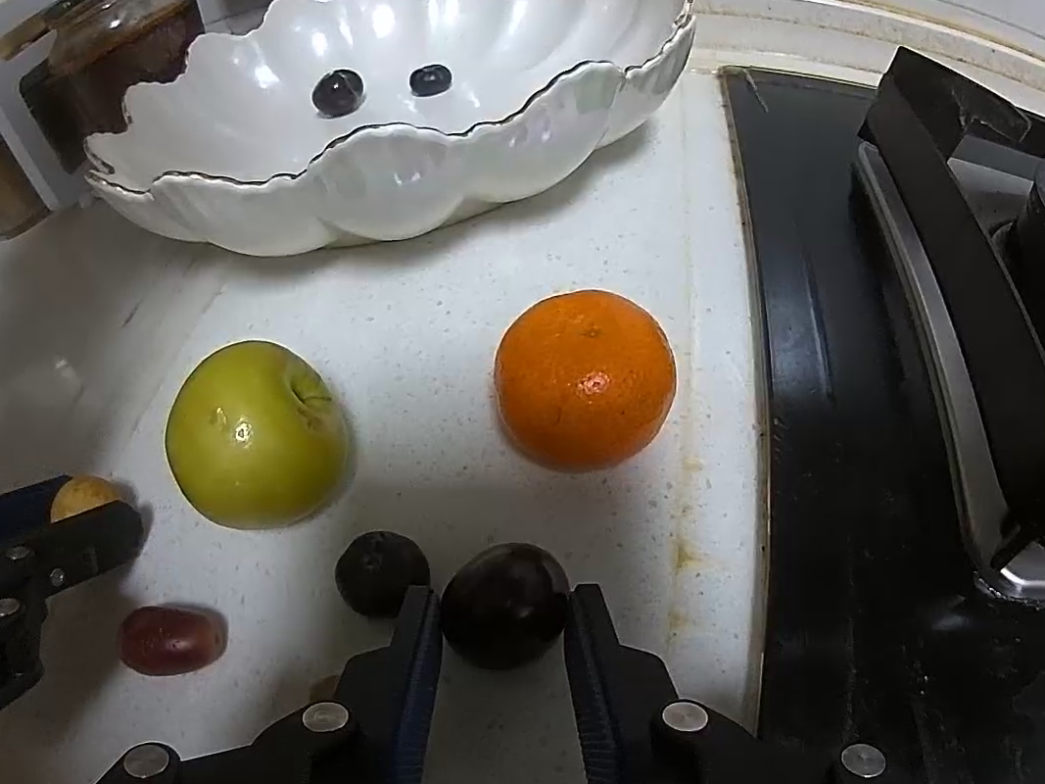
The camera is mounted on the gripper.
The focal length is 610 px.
(1) If the photo is cropped starting at the lower edge, would the bright orange mandarin seen at (583,369) be removed before the glossy dark plum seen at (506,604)?
Solution: no
(2) Cutting a strip off one side of this photo to lose the glossy dark plum but keep the yellow-green fruit seen at (257,431), which side should I cut, right or left?
Solution: right
(3) Printing this photo line by line beginning at the top, would the glossy dark plum start printing earlier than the yellow-green fruit seen at (257,431)?
Solution: no
(4) Suppose wrapping paper unrolled sideways across the frame reached the yellow-green fruit seen at (257,431) first and the glossy dark plum second. Which edge, right or left, did it start at?
Solution: left
